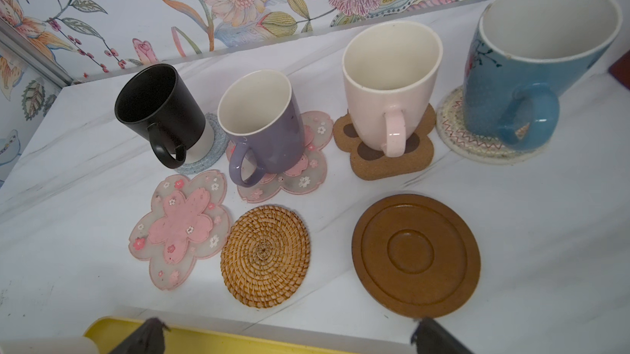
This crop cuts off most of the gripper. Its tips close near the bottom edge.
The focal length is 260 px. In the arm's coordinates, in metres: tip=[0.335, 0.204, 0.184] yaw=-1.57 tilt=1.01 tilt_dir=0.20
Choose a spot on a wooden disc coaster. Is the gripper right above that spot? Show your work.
Wooden disc coaster: pixel (415, 253)
Going straight down, the gripper lands at: (338, 336)
Error right in the image ≈ 0.080 m
Error up in the image ≈ 0.063 m
Image right, in the arm's axes = (cos(yaw), sin(yaw)) = (cos(-1.57), sin(-1.57)) = (0.001, -1.000)
Image up, in the arm's axes = (-sin(yaw), cos(yaw)) = (1.000, 0.001)
Move = error right × image right + error up × image up = 0.080 × (0.001, -1.000) + 0.063 × (1.000, 0.001) = (0.063, -0.080) m
New position = tip + move = (0.335, 0.204) + (0.063, -0.080) = (0.398, 0.124) m
Distance to move = √(0.063² + (-0.080)²) = 0.102 m
Lined up (within 0.02 m)? 0.102 ≥ 0.02, so no
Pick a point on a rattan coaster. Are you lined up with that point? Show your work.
Rattan coaster: pixel (265, 255)
Going straight down, the gripper lands at: (338, 336)
Error right in the image ≈ -0.074 m
Error up in the image ≈ 0.075 m
Image right, in the arm's axes = (cos(yaw), sin(yaw)) = (cos(-1.57), sin(-1.57)) = (0.001, -1.000)
Image up, in the arm's axes = (-sin(yaw), cos(yaw)) = (1.000, 0.001)
Move = error right × image right + error up × image up = -0.074 × (0.001, -1.000) + 0.075 × (1.000, 0.001) = (0.075, 0.074) m
New position = tip + move = (0.335, 0.204) + (0.075, 0.074) = (0.410, 0.278) m
Distance to move = √(0.075² + 0.074²) = 0.105 m
Lined up (within 0.02 m)? 0.105 ≥ 0.02, so no
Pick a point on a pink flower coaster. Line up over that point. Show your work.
Pink flower coaster: pixel (180, 228)
Going straight down, the gripper lands at: (338, 336)
Error right in the image ≈ -0.196 m
Error up in the image ≈ 0.121 m
Image right, in the arm's axes = (cos(yaw), sin(yaw)) = (cos(-1.57), sin(-1.57)) = (0.001, -1.000)
Image up, in the arm's axes = (-sin(yaw), cos(yaw)) = (1.000, 0.001)
Move = error right × image right + error up × image up = -0.196 × (0.001, -1.000) + 0.121 × (1.000, 0.001) = (0.121, 0.196) m
New position = tip + move = (0.335, 0.204) + (0.121, 0.196) = (0.456, 0.400) m
Distance to move = √(0.121² + 0.196²) = 0.230 m
Lined up before moving (within 0.02 m)? 0.230 ≥ 0.02, so no
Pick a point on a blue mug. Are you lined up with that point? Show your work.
Blue mug: pixel (485, 85)
Going straight down, the gripper lands at: (338, 336)
Error right in the image ≈ 0.150 m
Error up in the image ≈ 0.170 m
Image right, in the arm's axes = (cos(yaw), sin(yaw)) = (cos(-1.57), sin(-1.57)) = (0.001, -1.000)
Image up, in the arm's axes = (-sin(yaw), cos(yaw)) = (1.000, 0.001)
Move = error right × image right + error up × image up = 0.150 × (0.001, -1.000) + 0.170 × (1.000, 0.001) = (0.170, -0.150) m
New position = tip + move = (0.335, 0.204) + (0.170, -0.150) = (0.505, 0.054) m
Distance to move = √(0.170² + (-0.150)²) = 0.227 m
Lined up (within 0.02 m)? 0.227 ≥ 0.02, so no
